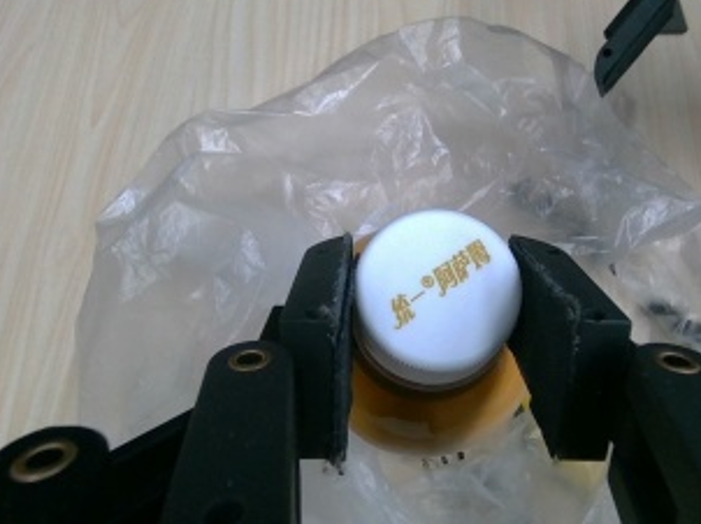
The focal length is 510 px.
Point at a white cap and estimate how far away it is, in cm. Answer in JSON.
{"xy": [437, 267], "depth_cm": 9.2}
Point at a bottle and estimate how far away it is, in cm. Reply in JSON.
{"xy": [439, 390], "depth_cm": 9.2}
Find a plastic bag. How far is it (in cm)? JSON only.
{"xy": [458, 119], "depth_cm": 24.0}
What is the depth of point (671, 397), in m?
0.062
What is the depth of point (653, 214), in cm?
21.9
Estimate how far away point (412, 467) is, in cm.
22.1
